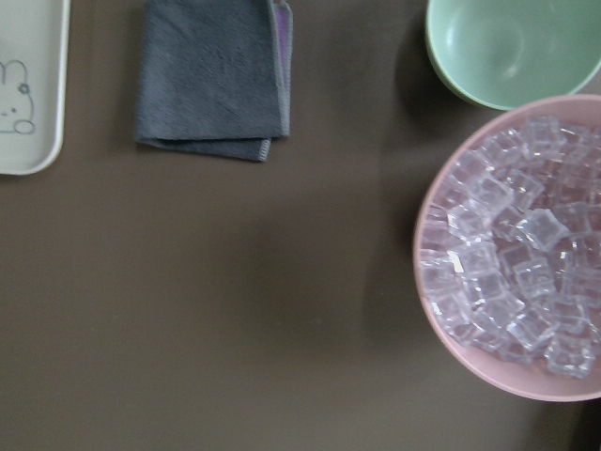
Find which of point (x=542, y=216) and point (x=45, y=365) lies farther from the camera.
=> point (x=45, y=365)
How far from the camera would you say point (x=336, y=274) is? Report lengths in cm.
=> 38.1
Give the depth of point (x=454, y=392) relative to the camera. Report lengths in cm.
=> 38.3
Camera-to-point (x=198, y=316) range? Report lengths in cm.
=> 38.7
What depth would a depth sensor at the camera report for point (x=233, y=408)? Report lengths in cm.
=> 39.1
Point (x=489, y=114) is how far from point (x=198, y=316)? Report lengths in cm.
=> 30.8
